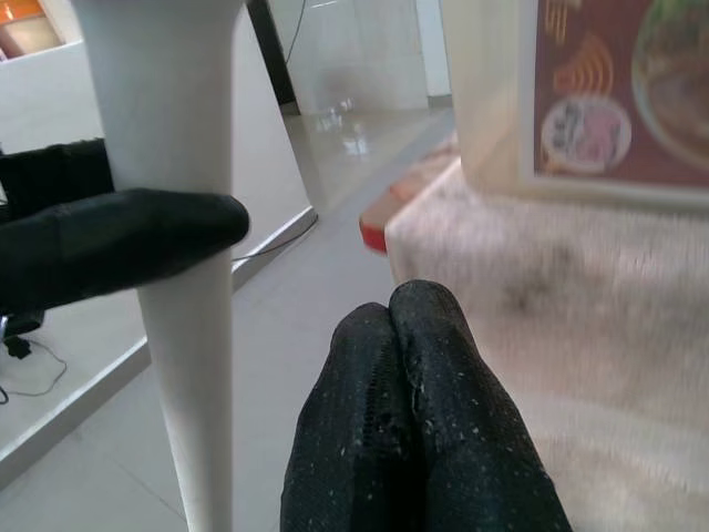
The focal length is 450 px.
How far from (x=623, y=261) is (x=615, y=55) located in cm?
7.4

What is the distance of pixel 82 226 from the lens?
119 millimetres

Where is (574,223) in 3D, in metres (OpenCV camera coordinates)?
(0.095, -0.017, 0.194)

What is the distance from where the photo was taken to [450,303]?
9.2 centimetres

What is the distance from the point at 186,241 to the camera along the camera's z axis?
0.388ft

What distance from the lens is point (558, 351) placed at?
206 millimetres

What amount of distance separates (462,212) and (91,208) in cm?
17.5

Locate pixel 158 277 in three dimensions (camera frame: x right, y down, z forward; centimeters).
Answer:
(-5.1, 0.4, 11.9)

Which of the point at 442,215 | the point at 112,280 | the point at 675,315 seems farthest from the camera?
the point at 442,215

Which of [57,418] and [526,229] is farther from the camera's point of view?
[57,418]

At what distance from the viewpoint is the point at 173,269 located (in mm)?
119

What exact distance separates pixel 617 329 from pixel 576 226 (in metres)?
0.045

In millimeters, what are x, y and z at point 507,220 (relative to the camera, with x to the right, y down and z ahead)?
(74, -20, 217)

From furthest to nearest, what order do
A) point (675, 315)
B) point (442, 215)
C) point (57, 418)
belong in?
point (57, 418) → point (442, 215) → point (675, 315)

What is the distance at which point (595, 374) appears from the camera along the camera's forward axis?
0.657 feet

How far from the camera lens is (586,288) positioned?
18.4cm

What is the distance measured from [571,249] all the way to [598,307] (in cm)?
2.6

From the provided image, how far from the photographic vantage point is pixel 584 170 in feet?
0.622

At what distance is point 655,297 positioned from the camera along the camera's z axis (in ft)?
0.548

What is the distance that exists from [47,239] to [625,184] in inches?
7.95

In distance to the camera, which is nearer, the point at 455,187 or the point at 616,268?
the point at 616,268

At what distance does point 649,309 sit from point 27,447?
1.408m

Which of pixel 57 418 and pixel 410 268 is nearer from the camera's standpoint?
pixel 410 268
